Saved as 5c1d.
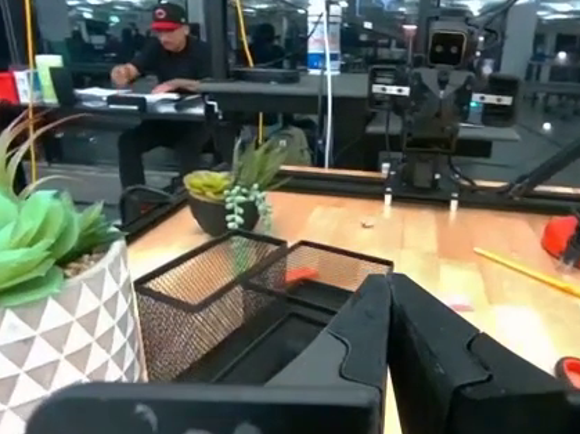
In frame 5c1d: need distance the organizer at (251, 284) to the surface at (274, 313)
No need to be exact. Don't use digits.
Six centimetres.
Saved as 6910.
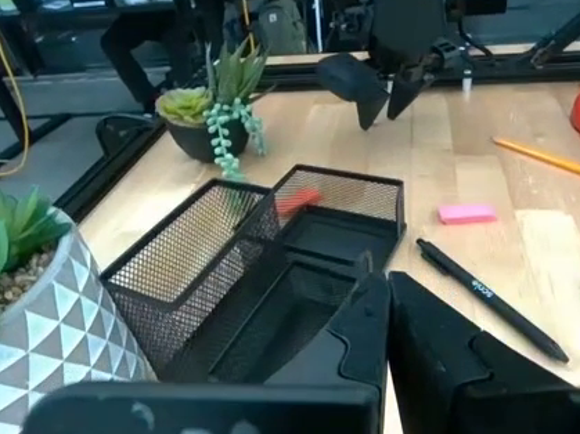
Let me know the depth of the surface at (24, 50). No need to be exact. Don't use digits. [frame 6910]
Three hundred fifty-nine centimetres.
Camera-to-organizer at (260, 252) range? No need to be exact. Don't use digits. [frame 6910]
Thirty-three centimetres.
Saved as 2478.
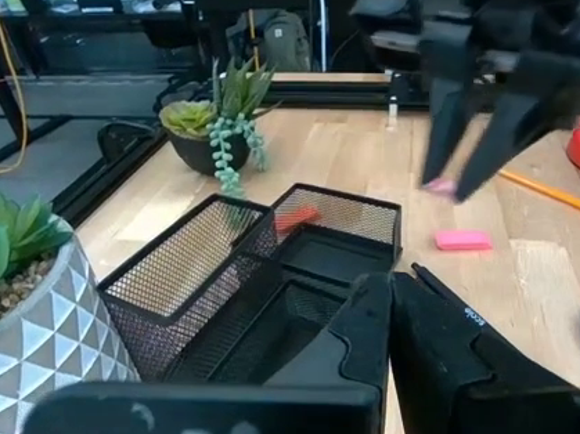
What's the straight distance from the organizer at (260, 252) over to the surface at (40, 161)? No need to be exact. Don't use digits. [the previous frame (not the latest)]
Two hundred fifty-two centimetres.
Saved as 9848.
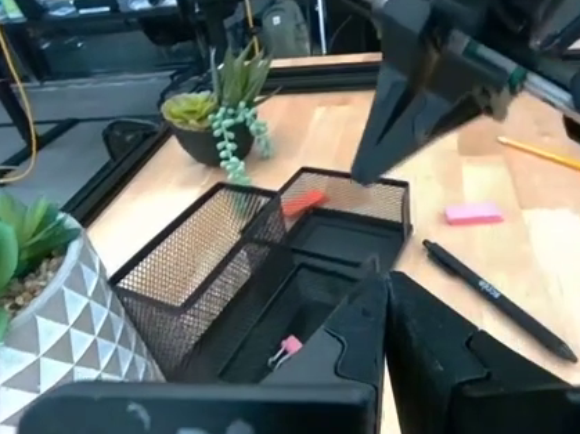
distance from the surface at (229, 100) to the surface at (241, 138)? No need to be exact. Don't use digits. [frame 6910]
Four centimetres.
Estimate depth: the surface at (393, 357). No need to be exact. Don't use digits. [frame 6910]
Nine centimetres.
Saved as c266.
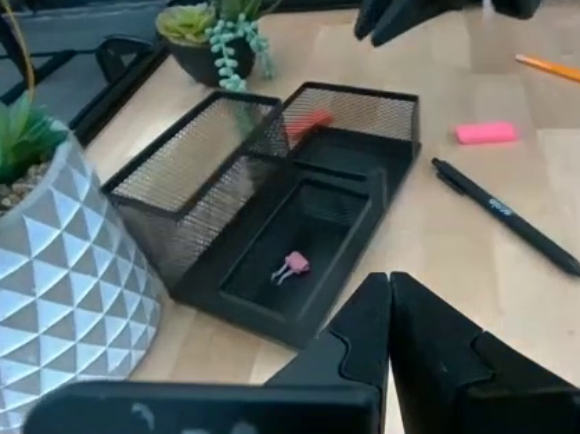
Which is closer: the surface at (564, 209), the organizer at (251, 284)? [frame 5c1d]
The organizer at (251, 284).
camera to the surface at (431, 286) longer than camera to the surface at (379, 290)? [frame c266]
Yes.
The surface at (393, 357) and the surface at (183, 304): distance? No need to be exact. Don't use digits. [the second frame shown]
Sixteen centimetres.
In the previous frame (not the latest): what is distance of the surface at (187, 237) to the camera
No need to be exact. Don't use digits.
Thirty centimetres.
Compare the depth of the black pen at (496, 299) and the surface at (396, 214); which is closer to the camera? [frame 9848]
The black pen at (496, 299).
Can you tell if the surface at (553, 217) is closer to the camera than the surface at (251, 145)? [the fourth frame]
Yes.
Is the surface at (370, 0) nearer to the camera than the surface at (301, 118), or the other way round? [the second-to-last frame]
The surface at (370, 0).
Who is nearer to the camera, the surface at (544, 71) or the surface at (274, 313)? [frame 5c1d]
The surface at (274, 313).
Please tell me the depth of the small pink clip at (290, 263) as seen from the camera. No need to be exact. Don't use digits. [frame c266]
Thirty centimetres.
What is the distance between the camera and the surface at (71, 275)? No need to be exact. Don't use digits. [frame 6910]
Twenty-two centimetres.
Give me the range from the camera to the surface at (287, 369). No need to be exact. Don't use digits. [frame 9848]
Six centimetres.
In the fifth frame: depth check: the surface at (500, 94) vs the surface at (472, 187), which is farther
The surface at (500, 94).
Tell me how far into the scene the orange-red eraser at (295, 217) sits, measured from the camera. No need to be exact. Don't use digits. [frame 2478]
Forty-two centimetres.
